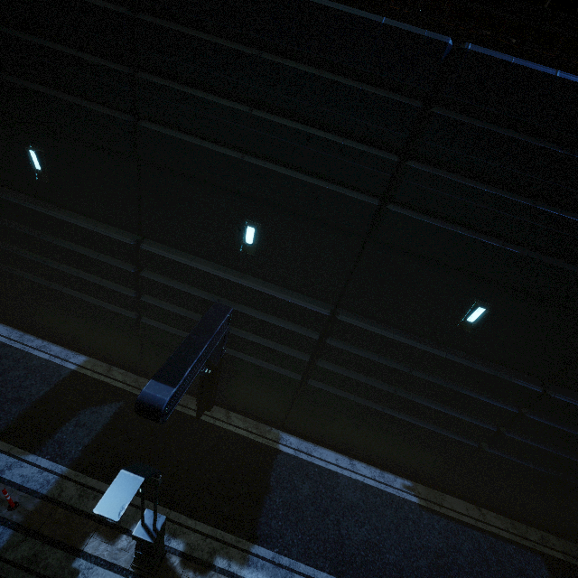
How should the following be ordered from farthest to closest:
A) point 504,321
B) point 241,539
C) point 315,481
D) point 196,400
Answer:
point 196,400 > point 315,481 > point 241,539 > point 504,321

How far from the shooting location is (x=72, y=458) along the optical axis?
8.67m

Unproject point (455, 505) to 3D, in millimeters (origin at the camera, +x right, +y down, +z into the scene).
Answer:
(6094, 7911, 10570)

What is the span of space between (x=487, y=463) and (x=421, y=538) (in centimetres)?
324

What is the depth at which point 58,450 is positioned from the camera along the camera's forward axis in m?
8.74

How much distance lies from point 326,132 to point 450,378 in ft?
23.7

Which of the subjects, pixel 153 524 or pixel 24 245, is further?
pixel 24 245

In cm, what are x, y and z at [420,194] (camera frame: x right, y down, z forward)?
(274, -197, 604)

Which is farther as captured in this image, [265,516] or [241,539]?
[265,516]

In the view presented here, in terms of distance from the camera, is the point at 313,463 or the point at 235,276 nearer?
the point at 235,276

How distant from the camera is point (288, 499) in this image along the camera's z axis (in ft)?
30.5

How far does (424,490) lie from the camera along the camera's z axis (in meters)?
10.7

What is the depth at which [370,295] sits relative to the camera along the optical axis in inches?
302

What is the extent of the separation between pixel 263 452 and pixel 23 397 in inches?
326

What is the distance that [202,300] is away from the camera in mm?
8734

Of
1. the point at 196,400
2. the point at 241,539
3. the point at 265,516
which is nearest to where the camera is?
the point at 241,539

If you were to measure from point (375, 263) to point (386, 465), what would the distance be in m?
8.45

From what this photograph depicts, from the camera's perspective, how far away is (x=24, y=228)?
29.6 feet

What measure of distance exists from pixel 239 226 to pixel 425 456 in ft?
33.3

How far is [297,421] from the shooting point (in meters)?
10.9

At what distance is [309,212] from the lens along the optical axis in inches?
265

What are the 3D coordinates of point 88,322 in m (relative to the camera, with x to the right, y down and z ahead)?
(-7.45, 1.26, 10.77)

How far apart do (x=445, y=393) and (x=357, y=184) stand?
21.4ft
